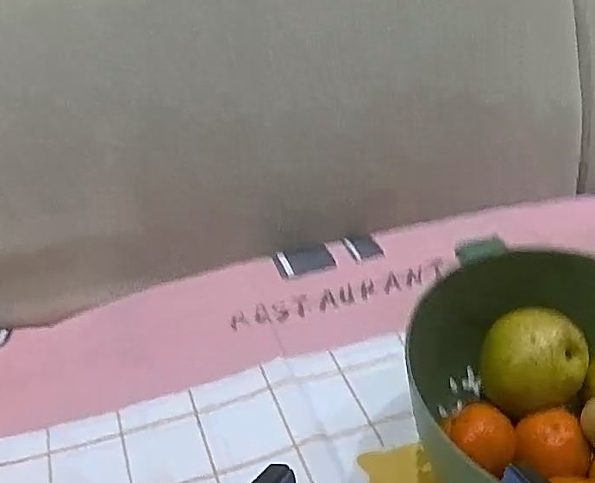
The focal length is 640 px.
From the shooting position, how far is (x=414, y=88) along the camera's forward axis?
51.7 cm

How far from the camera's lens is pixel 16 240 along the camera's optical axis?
46.3 cm

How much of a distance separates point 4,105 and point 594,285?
432mm

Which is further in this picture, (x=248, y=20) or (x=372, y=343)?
(x=248, y=20)

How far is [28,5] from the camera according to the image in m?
0.438

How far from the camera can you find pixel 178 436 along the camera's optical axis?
0.366m

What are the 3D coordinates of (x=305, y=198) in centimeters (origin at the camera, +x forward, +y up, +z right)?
(51.5, 3.4, 0.6)

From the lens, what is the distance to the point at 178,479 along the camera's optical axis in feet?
1.121

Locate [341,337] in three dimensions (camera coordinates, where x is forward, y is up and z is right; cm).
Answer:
(42.9, -6.5, 2.9)

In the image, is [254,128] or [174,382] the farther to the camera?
[254,128]

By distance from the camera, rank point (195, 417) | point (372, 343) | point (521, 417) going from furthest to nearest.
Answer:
point (372, 343) → point (195, 417) → point (521, 417)

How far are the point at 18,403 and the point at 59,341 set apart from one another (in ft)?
0.201

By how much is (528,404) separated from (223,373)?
0.191 meters

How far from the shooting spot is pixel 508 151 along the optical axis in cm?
55.3

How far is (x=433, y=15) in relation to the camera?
510mm

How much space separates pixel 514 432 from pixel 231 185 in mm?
290

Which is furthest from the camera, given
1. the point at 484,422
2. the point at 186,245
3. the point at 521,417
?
the point at 186,245

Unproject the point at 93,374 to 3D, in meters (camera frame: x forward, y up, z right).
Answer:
(0.412, -0.085, -0.139)

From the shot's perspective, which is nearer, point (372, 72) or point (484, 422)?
point (484, 422)

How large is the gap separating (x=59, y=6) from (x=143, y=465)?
1.090 feet

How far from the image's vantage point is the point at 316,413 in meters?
0.374

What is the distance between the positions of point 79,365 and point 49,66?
21.8 centimetres

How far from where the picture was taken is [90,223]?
1.560ft
